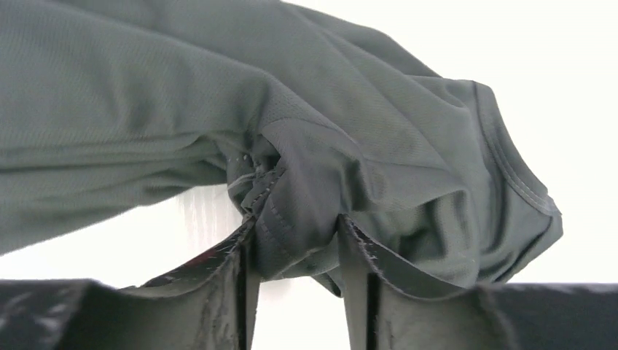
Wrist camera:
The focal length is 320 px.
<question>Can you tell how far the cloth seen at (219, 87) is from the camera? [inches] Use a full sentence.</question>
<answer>The z-distance from the camera to the cloth seen at (219, 87) is 5.1 inches.</answer>
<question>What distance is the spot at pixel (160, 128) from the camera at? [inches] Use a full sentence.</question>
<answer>The estimated depth of the spot at pixel (160, 128) from the camera is 5.2 inches.</answer>
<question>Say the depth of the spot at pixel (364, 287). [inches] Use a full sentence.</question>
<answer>The range from the camera to the spot at pixel (364, 287) is 3.3 inches.</answer>
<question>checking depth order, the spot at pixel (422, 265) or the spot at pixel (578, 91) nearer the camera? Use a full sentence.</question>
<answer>Of the spot at pixel (422, 265) and the spot at pixel (578, 91), the shallower in depth is the spot at pixel (422, 265).</answer>
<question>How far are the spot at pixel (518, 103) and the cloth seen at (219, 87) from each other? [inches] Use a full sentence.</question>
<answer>The cloth seen at (219, 87) lies at a distance from the spot at pixel (518, 103) of about 8.3 inches.</answer>
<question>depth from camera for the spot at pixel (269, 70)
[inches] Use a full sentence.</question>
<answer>The spot at pixel (269, 70) is at a depth of 5.6 inches.</answer>
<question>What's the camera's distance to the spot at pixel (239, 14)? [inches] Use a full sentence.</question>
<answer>The depth of the spot at pixel (239, 14) is 5.6 inches.</answer>
